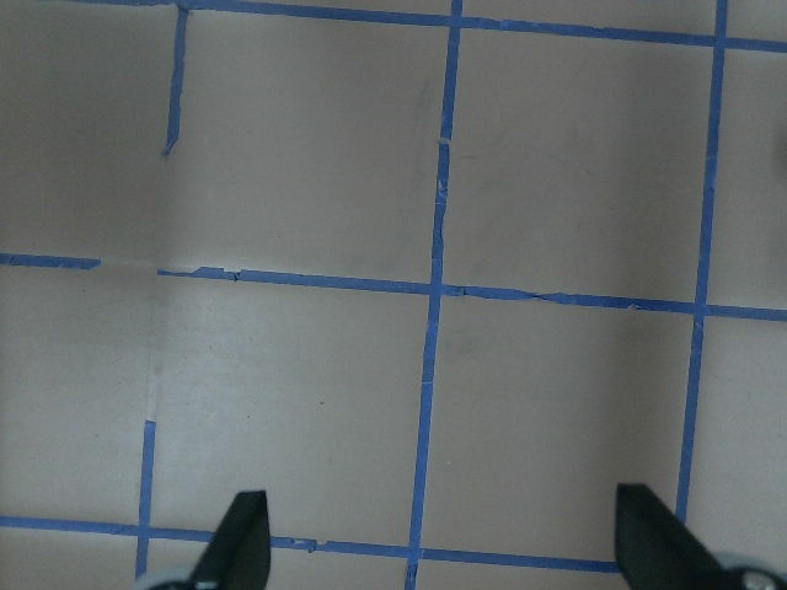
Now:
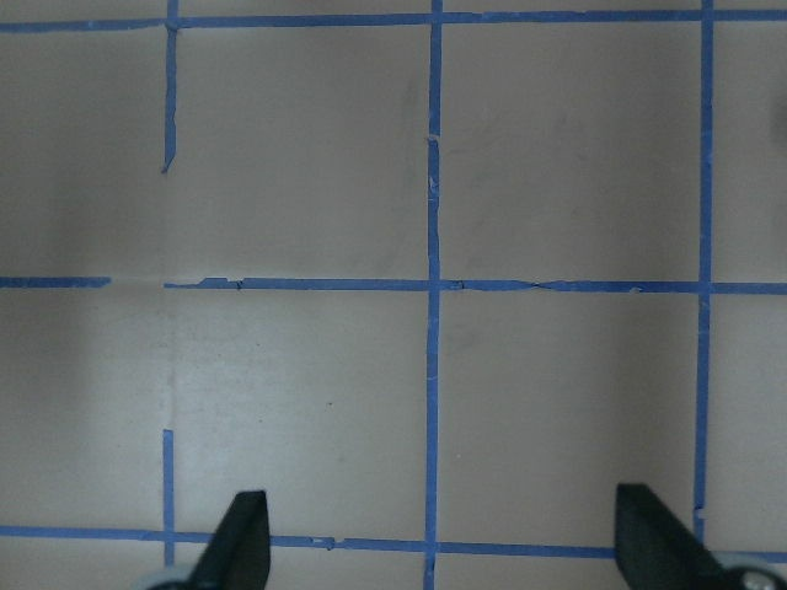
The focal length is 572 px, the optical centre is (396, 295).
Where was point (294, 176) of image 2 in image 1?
[300, 169]
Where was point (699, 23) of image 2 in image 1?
[711, 49]
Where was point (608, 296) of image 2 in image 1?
[606, 312]
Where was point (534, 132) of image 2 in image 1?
[544, 143]
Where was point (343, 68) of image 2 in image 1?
[358, 63]
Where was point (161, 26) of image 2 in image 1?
[172, 5]
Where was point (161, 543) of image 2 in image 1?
[135, 538]
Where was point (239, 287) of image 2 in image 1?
[235, 278]
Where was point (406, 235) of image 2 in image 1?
[410, 237]
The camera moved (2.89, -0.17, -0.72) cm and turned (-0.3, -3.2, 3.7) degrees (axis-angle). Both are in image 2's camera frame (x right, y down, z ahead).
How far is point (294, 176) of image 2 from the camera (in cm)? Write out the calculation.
Match in image 1: (300, 169)
Lens distortion: small
With the camera's turn undone = (300, 169) rotated by (0.3, 3.2, -3.7) degrees = (325, 172)
Disparity in x = 325 − 294 = 31 px
Pixels from centre = 325 − 396 = -71 px
Depth = (focal length × move right − pixels from centre × move ahead) ÷ disparity = (572 × 2.89 − (-71) × (-0.72)) ÷ 31 = (1653.08 − 51.12) ÷ 31 = 1601.96 ÷ 31 = 51.7 cm
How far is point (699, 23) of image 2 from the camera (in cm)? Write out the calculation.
Match in image 1: (711, 49)
Lens distortion: small
With the camera's turn undone = (711, 49) rotated by (0.3, 3.2, -3.7) degrees = (737, 16)
Disparity in x = 737 − 699 = 38 px
Pixels from centre = 737 − 396 = 341 px
Depth = (focal length × move right − pixels from centre × move ahead) ÷ disparity = (572 × 2.89 − 341 × (-0.72)) ÷ 38 = (1653.08 − (-245.52)) ÷ 38 = 1898.6 ÷ 38 = 50.0 cm
